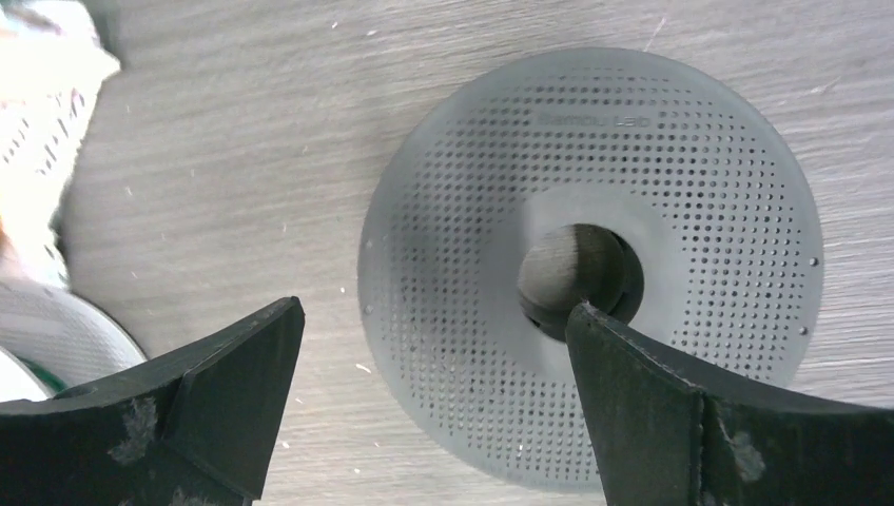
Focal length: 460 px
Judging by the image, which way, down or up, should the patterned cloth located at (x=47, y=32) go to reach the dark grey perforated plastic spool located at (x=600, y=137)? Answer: Down.
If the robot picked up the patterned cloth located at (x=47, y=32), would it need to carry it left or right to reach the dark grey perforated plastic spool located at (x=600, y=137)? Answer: Right.
